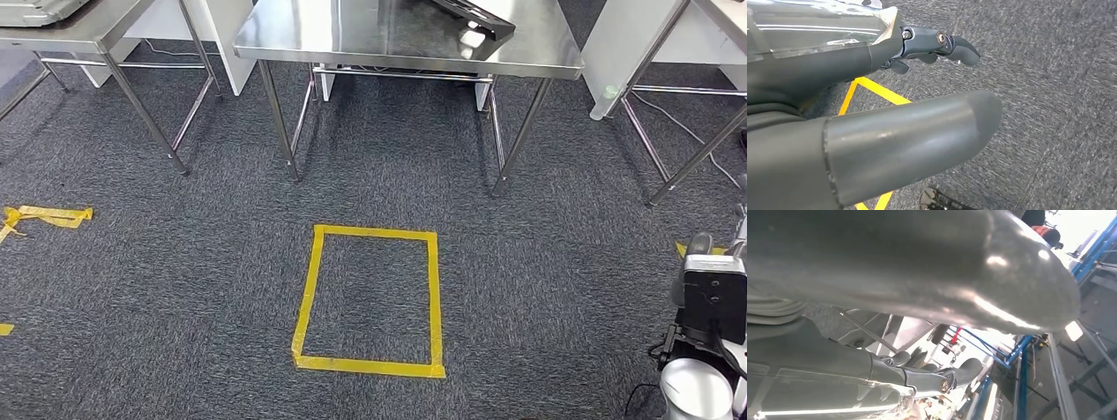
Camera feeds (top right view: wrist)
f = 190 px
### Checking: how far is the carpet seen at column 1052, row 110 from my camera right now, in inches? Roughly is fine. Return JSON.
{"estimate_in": 17}

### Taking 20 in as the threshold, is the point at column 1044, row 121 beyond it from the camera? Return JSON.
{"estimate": false}

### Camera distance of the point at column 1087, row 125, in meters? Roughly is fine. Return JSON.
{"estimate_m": 0.40}

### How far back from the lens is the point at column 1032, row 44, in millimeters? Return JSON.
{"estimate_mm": 460}

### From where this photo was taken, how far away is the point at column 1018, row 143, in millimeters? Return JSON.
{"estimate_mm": 445}

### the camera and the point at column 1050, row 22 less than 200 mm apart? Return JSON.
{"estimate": false}

